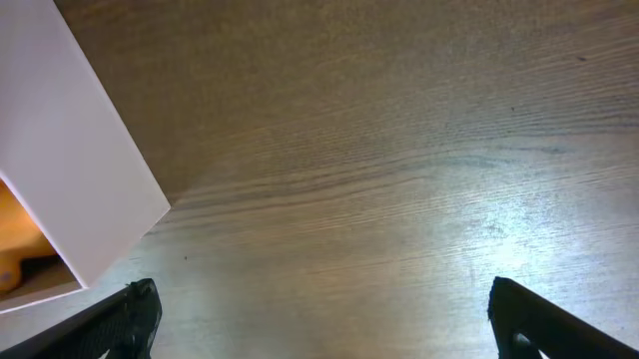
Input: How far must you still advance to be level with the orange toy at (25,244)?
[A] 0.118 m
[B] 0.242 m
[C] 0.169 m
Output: A
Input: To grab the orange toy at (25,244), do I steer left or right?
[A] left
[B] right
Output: A
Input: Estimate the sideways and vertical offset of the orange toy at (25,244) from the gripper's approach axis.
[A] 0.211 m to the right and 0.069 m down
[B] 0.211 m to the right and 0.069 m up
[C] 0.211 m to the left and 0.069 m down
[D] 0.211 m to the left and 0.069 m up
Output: C
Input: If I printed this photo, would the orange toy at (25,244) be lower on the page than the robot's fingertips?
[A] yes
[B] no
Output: B
